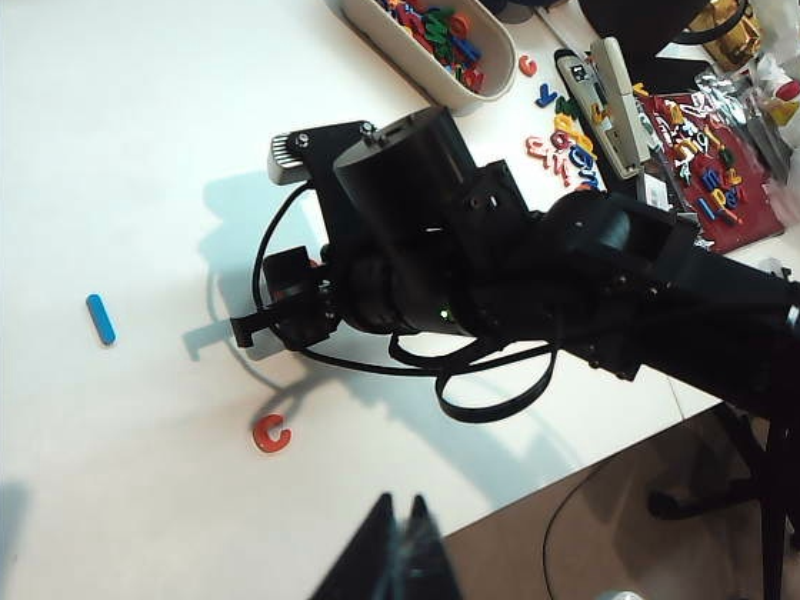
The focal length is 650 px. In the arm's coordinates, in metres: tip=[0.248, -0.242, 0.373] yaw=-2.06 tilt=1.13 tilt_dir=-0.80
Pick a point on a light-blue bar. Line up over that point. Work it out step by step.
Light-blue bar: at (102, 319)
Where the gripper would land: (91, 599)
Gap right in the picture ≈ -0.036 m
Gap up in the picture ≈ 0.149 m
Picture right, in the arm's axes = (cos(yaw), sin(yaw)) = (cos(-2.06), sin(-2.06)) = (-0.470, -0.883)
Picture up, in the arm's axes = (-sin(yaw), cos(yaw)) = (0.883, -0.470)
Move = gap right × picture right + gap up × picture up = -0.036 × (-0.470, -0.883) + 0.149 × (0.883, -0.470) = (0.148, -0.038) m
New position = tip + move = (0.248, -0.242) + (0.148, -0.038) = (0.396, -0.280) m
Distance to move = √(0.148² + (-0.038)²) = 0.153 m
Lined up already (within 0.02 m)? 0.153 ≥ 0.02, so no
